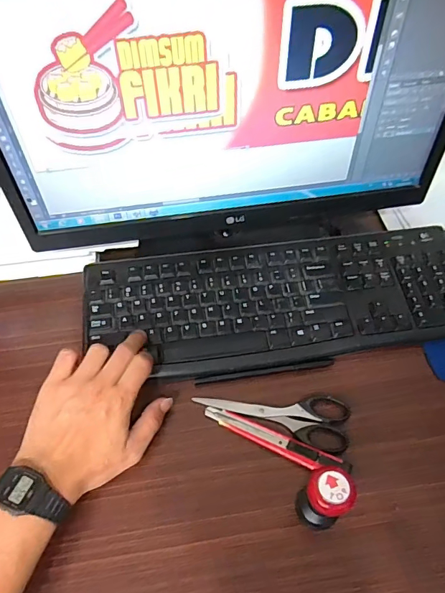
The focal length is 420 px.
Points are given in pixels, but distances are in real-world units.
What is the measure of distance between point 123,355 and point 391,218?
1.364 feet

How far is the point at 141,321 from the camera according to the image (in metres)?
0.455

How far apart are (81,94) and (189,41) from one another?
0.095 metres

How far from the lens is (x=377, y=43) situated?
0.364 m

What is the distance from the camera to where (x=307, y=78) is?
37.4 centimetres

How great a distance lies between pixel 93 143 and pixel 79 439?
0.258 m

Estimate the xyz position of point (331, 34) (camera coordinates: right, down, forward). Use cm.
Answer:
(8.5, -20.3, 35.1)

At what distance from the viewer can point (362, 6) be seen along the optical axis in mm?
340

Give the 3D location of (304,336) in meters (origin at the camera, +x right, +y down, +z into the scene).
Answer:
(0.087, 0.045, 0.447)

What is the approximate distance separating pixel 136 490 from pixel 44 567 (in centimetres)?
9.3

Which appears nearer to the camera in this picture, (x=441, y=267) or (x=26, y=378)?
(x=26, y=378)

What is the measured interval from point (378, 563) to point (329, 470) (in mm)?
100

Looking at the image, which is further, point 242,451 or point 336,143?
point 336,143

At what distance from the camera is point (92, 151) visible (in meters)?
0.387

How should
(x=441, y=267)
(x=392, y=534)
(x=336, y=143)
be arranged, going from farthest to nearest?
(x=441, y=267) → (x=336, y=143) → (x=392, y=534)

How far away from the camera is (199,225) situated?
548 millimetres

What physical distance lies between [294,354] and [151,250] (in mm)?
226

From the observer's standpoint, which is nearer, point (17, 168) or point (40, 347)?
point (17, 168)

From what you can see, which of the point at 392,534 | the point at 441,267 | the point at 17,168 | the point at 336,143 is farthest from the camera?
the point at 441,267

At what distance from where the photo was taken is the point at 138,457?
37.0 cm

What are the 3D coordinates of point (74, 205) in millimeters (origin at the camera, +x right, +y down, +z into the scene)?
(-150, -89, 430)

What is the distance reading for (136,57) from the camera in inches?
13.39

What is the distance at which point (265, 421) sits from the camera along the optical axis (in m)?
0.404
